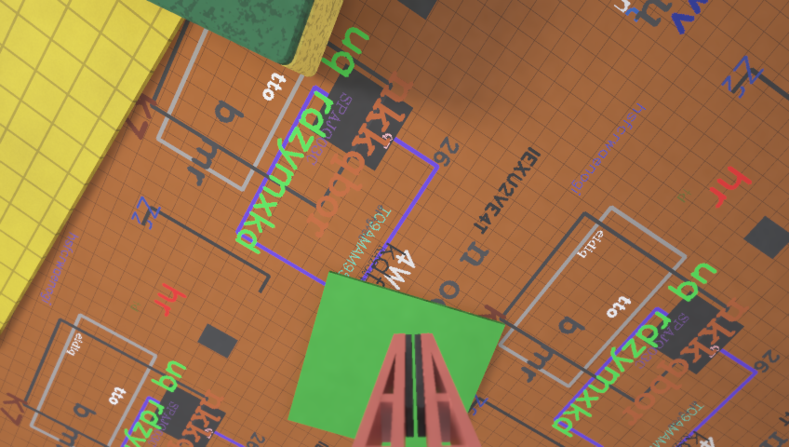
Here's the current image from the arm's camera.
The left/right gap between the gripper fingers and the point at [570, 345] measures 81mm right.
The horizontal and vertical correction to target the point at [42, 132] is 168mm left and 59mm up.
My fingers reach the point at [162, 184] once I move 117mm left, 35mm up and 76mm forward.
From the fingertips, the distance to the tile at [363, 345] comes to 90mm.
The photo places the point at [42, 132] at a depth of 171mm.
